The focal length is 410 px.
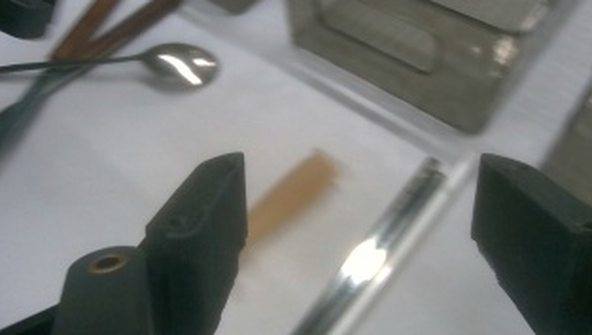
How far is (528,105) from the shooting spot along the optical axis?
0.243 metres

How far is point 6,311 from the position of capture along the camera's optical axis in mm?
211

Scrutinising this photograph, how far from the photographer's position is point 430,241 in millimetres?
205

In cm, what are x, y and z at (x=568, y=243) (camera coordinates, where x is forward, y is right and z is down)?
(6.6, 4.6, 1.3)

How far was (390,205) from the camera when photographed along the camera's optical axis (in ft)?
0.715

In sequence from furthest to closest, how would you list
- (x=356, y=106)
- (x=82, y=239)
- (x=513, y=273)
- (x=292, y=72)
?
(x=292, y=72) → (x=356, y=106) → (x=82, y=239) → (x=513, y=273)

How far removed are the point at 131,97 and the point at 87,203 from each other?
0.080 meters

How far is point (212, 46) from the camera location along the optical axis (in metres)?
0.304

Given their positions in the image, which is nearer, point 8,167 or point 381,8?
point 381,8

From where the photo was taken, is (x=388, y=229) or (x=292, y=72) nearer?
(x=388, y=229)

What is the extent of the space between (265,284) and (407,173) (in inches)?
3.83

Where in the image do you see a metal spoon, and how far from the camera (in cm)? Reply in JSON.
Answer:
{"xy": [178, 63], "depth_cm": 28.7}

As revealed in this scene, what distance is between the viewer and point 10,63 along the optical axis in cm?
31.5

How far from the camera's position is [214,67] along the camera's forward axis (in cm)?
28.9

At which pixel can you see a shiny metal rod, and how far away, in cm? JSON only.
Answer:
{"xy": [367, 262], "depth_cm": 20.3}

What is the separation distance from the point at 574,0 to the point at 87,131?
33.3 cm

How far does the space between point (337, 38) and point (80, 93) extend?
0.180 meters

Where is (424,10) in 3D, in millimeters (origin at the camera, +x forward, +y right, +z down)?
(192, 62, -76)

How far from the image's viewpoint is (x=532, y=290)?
77mm
